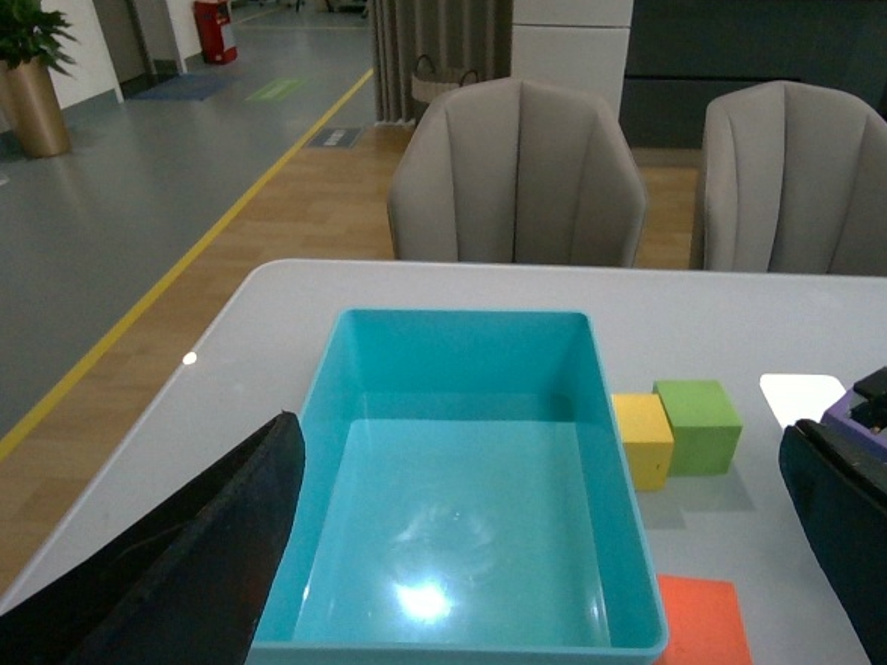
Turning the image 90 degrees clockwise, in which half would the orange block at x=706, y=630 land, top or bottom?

bottom

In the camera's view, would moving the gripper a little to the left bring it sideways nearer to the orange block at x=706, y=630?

no

